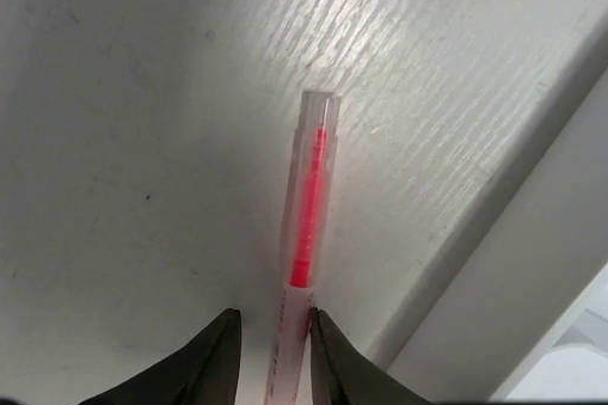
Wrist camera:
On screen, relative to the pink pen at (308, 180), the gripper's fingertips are lower.
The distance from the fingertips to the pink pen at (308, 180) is 0.046 metres.
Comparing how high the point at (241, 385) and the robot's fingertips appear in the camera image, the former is lower.
